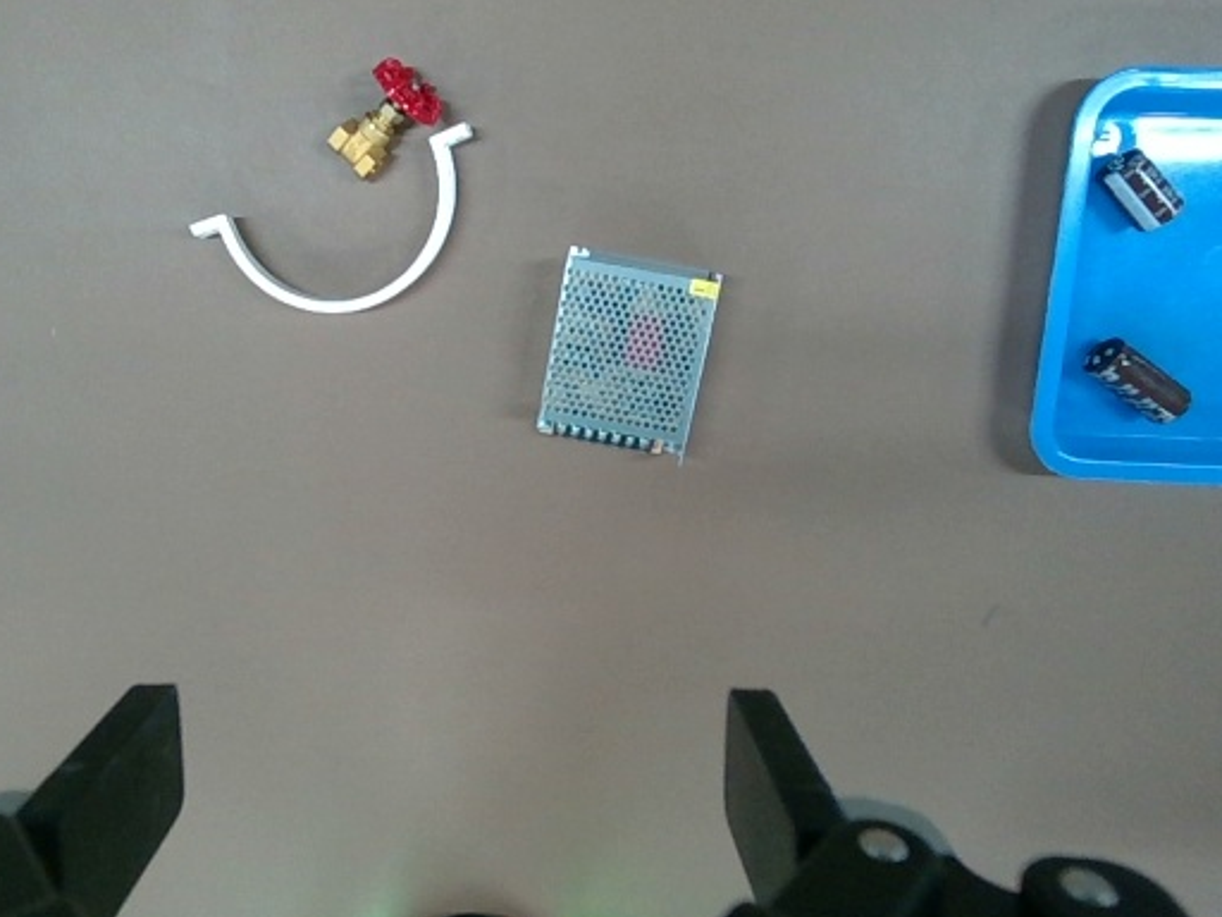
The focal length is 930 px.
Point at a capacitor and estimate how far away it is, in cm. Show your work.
Location: (1120, 368)
Edges: (1094, 349), (1182, 415)
Apparent span = √((1182 − 1094)² + (415 − 349)²) = 110 px
True span ≈ 7.0 cm
Distance from the camera = focal length × true span ÷ apparent span = 930 × 7.0 ÷ 110 = 59.2 cm
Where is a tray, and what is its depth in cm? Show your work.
Location: (1180, 290)
Edges: (1149, 70), (1149, 481)
Apparent span = 481 − 70 = 411 px
True span ≈ 26.5 cm
Distance from the camera = focal length × true span ÷ apparent span = 930 × 26.5 ÷ 411 = 60.0 cm
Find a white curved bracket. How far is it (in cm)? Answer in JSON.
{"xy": [220, 225], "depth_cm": 61.7}
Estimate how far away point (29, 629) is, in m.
0.704
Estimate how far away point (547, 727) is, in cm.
69.8
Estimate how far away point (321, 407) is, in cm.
66.1
